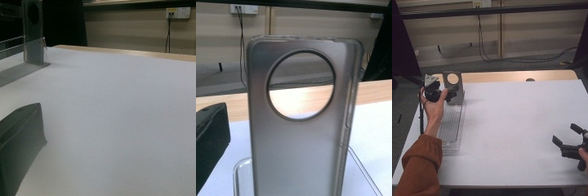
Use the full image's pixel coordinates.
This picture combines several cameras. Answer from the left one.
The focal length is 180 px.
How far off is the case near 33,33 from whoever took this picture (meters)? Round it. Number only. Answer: 0.46
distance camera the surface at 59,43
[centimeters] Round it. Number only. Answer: 146
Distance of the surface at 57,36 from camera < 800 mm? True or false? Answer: False.
